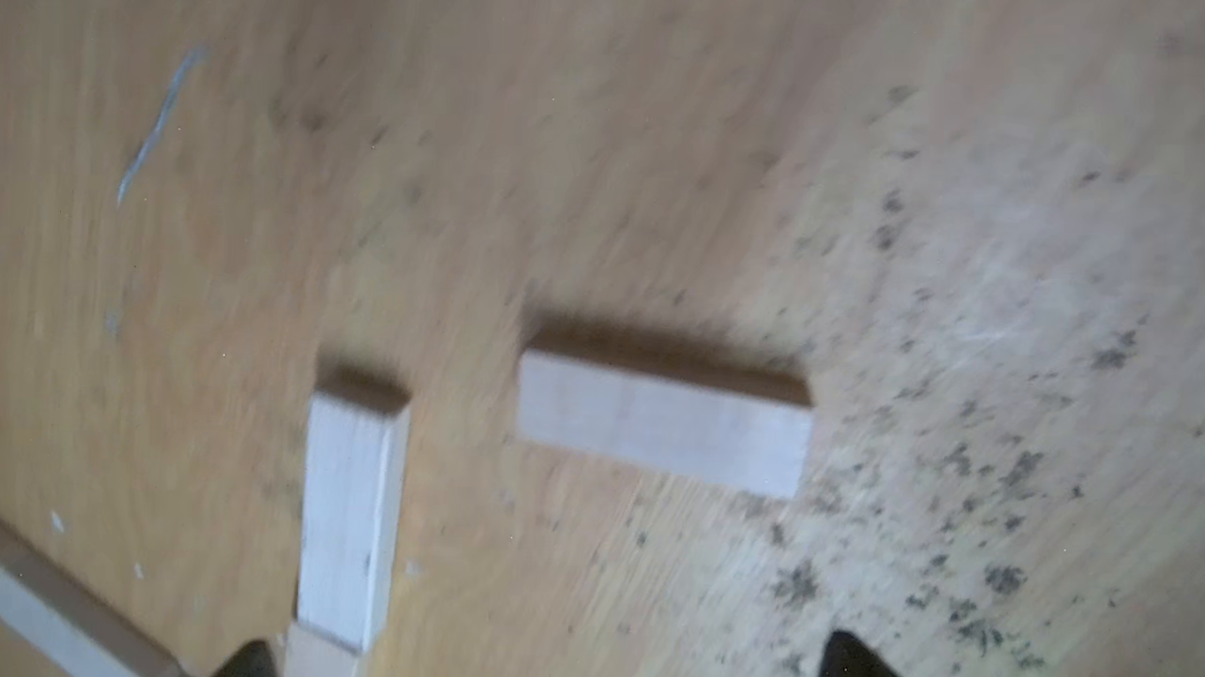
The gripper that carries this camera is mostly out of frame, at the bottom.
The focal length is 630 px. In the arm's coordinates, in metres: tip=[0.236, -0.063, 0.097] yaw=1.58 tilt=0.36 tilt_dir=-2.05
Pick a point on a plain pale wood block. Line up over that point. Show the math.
Plain pale wood block: at (720, 437)
Spot straight below the gripper: (624, 439)
Gap right in the image ≈ 0.024 m
Gap up in the image ≈ 0.004 m
Image right, in the arm's axes = (cos(yaw), sin(yaw)) = (cos(1.58), sin(1.58)) = (-0.009, 1.000)
Image up, in the arm's axes = (-sin(yaw), cos(yaw)) = (-1.000, -0.009)
Move = gap right · image right + gap up · image up = 0.024 · (-0.009, 1.000) + 0.004 · (-1.000, -0.009) = (-0.004, 0.024) m
Goal = tip + move = (0.236, -0.063) + (-0.004, 0.024) = (0.232, -0.039) m
Length of the move = √((-0.004)² + 0.024²) = 0.024 m
Lined up to begin with (within 0.02 m)? 0.024 ≥ 0.02, so no
